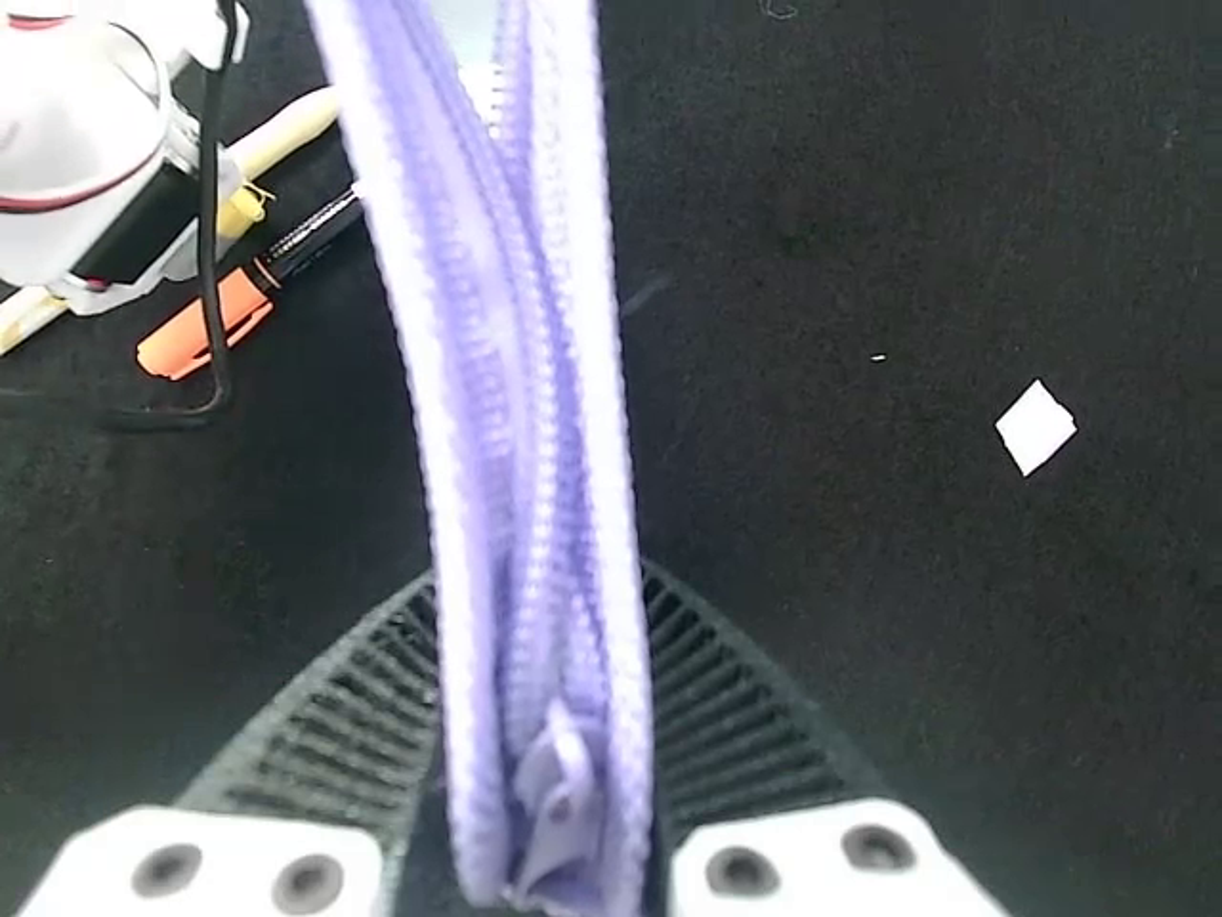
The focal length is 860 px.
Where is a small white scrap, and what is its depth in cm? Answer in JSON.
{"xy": [1035, 423], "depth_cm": 27.5}
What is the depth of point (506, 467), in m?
0.105
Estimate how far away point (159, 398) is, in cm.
26.0
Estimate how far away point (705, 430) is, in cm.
26.9
